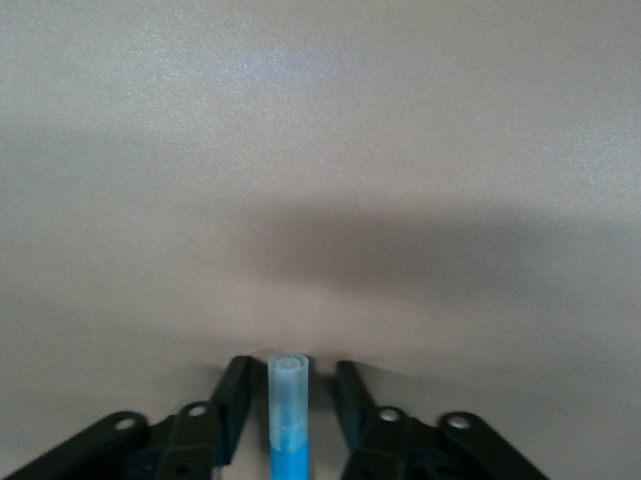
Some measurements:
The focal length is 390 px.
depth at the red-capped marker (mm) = Not visible
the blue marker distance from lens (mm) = 145
